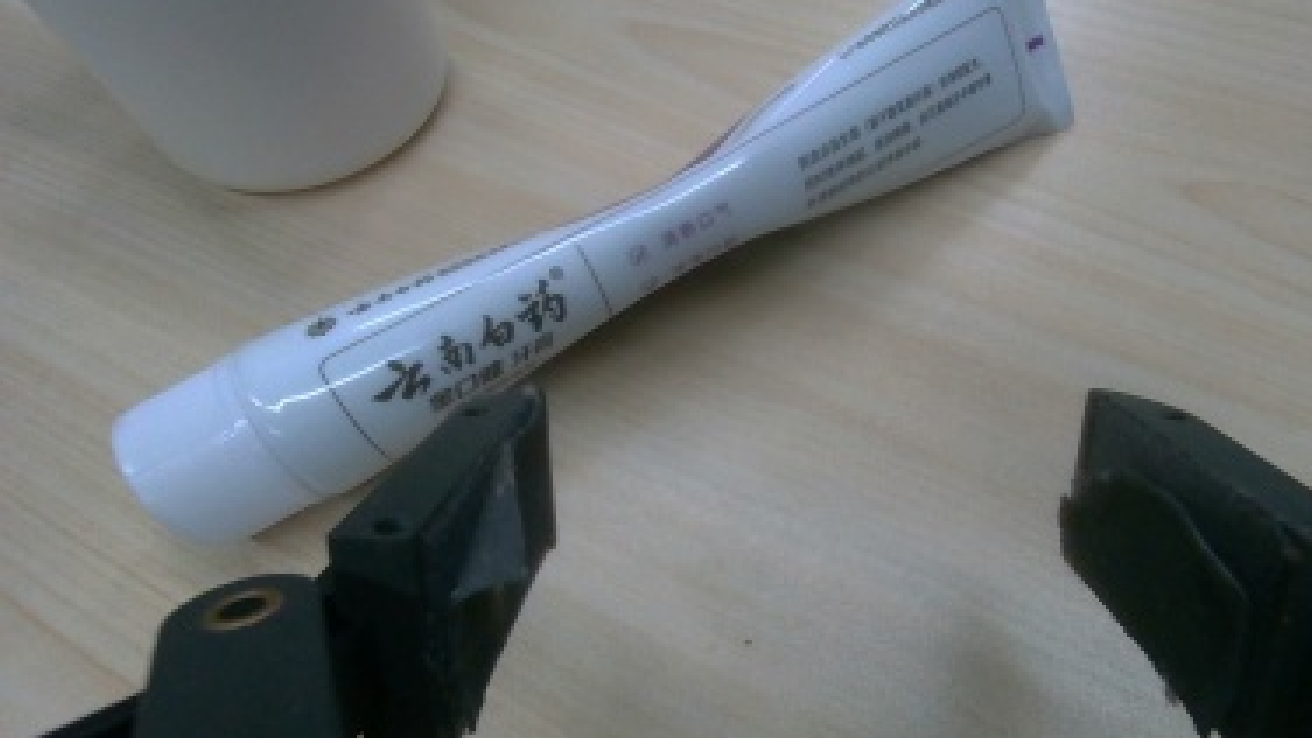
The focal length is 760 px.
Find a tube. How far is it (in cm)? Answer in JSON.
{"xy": [666, 225], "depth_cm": 13.1}
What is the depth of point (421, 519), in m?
0.064
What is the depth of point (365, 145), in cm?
17.4
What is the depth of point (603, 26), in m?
0.209
